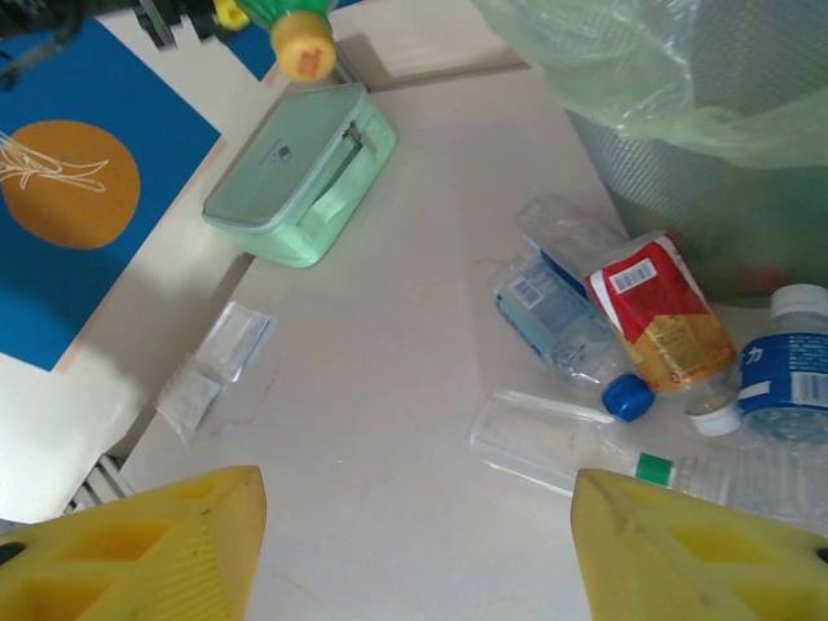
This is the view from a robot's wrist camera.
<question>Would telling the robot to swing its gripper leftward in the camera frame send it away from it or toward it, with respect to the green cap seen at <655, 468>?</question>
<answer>Away from it</answer>
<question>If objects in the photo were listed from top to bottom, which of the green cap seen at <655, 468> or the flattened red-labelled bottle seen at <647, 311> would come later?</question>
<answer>The green cap</answer>
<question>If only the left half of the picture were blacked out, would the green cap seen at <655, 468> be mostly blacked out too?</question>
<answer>No</answer>
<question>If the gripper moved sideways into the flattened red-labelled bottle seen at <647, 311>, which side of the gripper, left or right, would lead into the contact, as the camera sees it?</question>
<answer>Right</answer>
